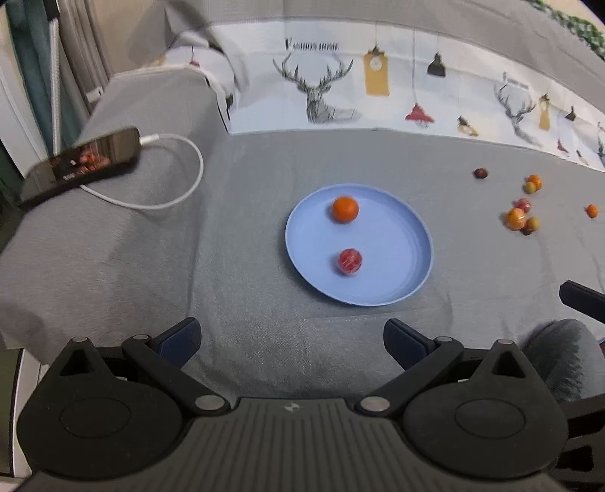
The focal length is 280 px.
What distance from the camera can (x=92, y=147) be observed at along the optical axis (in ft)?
0.81

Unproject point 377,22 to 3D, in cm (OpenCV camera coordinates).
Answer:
(19.6, -54.4, 48.0)

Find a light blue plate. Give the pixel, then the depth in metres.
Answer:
(401, 280), 0.343 metres

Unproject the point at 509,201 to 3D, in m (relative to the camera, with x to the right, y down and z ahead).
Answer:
(0.432, -0.103, 0.440)

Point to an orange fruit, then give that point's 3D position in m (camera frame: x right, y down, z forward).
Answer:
[345, 208], at (0.070, -0.062, 0.389)

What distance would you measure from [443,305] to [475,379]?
30.0 cm

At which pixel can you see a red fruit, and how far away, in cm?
(349,261), 33.8 cm

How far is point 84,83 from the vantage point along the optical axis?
1.761 ft

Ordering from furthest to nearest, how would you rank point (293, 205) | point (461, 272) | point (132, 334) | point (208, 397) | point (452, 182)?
point (452, 182) > point (293, 205) > point (461, 272) > point (132, 334) > point (208, 397)

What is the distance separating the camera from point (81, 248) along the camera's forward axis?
19.4 centimetres

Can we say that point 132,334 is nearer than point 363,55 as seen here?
Yes

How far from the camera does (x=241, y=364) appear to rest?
0.29 meters

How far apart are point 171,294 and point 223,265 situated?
0.10 m

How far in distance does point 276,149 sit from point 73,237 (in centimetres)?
40.0

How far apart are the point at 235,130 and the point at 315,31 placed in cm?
30.9

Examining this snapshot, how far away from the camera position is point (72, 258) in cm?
18.7

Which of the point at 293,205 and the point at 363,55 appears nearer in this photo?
the point at 293,205

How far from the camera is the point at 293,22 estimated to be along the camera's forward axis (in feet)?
1.59

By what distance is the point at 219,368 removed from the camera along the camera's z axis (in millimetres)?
292

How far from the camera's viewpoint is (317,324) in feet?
1.04

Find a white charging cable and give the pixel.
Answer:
(181,200)

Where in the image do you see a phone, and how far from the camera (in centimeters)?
[83, 162], 23.2 centimeters
